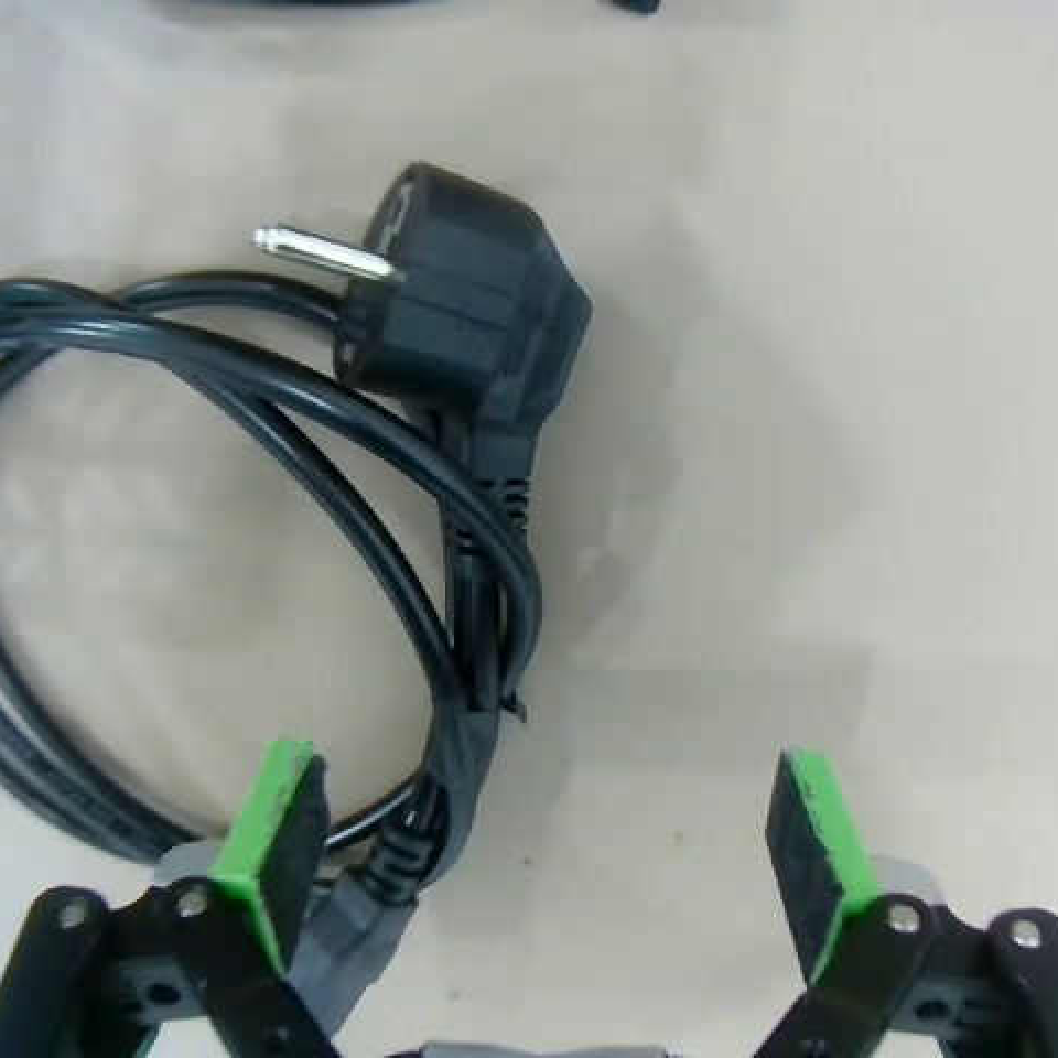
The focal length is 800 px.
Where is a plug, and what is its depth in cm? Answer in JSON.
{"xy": [466, 314], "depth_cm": 11.5}
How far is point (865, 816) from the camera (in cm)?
18.1
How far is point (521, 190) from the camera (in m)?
0.138
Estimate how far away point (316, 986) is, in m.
0.148
